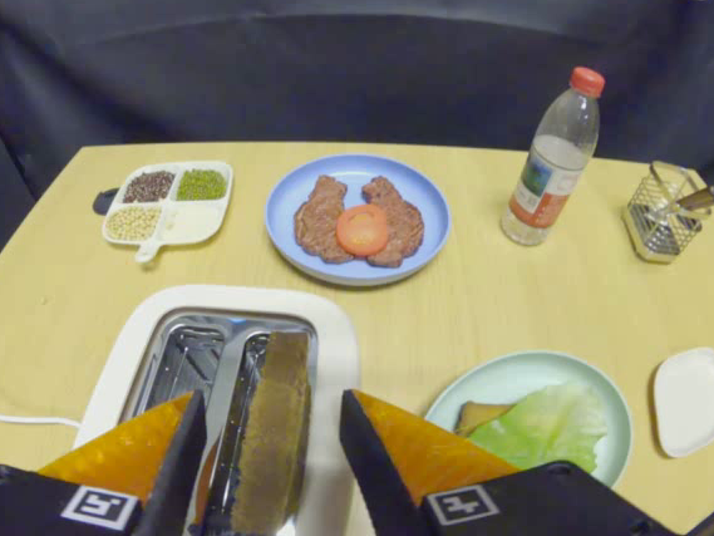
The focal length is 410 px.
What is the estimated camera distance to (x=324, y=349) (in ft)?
0.584

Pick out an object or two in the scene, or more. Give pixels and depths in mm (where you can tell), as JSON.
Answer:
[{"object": "green plate", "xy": [530, 378], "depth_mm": 328}, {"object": "toaster", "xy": [329, 353], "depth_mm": 177}, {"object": "bread slice", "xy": [272, 434]}]

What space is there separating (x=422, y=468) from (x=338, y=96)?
0.659 meters

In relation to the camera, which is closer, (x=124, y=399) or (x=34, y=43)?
(x=124, y=399)

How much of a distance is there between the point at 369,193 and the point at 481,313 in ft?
0.686

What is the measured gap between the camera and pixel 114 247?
16.25 inches

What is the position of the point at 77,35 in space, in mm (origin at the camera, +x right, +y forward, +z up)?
(-447, 436, 437)

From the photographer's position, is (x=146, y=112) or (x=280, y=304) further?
(x=146, y=112)

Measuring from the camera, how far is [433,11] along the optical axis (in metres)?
0.502

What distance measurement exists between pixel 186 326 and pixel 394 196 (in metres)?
0.346

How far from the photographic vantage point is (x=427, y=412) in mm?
319

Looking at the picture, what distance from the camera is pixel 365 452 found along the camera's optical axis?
0.373ft

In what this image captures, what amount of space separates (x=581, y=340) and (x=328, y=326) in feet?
1.045

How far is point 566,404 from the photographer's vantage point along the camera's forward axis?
29.9cm

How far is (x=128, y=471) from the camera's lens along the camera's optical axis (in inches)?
3.07

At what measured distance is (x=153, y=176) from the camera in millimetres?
483

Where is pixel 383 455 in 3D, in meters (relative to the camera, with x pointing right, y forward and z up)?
(0.010, 0.103, -0.061)

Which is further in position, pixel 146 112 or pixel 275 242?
pixel 146 112
